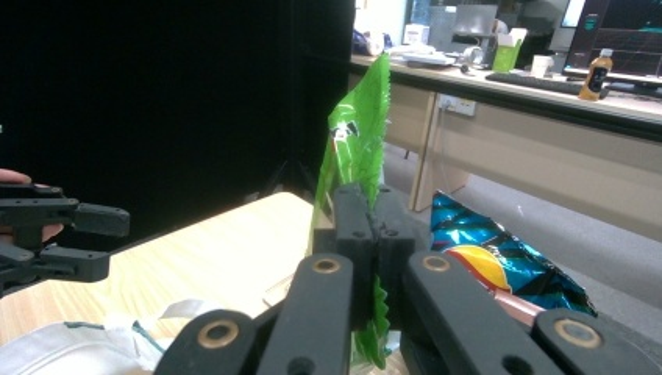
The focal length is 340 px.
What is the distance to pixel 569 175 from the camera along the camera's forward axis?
1279mm

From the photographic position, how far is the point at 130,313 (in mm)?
416

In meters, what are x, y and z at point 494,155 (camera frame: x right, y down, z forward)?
(0.703, -0.141, 1.455)

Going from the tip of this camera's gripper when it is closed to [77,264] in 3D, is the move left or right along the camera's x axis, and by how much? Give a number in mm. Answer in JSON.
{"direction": "left", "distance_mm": 189}

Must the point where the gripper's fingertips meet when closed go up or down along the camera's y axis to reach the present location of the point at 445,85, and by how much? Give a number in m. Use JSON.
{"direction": "up", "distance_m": 0.318}

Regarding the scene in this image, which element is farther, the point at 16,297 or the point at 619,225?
the point at 619,225

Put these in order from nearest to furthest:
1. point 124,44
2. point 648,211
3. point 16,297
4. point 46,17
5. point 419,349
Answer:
1. point 419,349
2. point 16,297
3. point 46,17
4. point 124,44
5. point 648,211

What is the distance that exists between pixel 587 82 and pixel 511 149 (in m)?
0.345

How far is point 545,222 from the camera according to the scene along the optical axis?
71.33 inches

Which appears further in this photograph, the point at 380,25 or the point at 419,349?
the point at 380,25

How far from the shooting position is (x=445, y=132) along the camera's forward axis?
1581 mm

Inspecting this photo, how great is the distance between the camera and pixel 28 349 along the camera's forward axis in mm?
254

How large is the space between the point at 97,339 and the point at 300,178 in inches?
54.85

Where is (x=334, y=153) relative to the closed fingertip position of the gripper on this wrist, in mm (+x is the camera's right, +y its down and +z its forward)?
(-7, -20, 21)

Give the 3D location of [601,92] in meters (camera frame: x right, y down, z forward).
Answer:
(0.956, -0.336, 1.187)

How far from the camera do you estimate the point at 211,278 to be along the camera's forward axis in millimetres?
474

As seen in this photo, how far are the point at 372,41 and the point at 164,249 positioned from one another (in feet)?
5.488

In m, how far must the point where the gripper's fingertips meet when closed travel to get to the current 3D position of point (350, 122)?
0.038

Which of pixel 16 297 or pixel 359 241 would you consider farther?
pixel 16 297

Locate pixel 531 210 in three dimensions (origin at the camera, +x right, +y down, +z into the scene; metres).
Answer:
(1.143, 0.124, 1.922)

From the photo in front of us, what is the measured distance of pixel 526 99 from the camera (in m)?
0.900

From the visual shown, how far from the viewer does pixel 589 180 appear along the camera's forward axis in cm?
123.9

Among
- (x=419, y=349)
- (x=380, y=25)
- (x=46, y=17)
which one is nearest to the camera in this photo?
(x=419, y=349)

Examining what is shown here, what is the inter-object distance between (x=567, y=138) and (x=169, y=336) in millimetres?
1413

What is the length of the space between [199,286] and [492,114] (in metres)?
1.351

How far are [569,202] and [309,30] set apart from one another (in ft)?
3.992

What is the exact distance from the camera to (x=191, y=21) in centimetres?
115.9
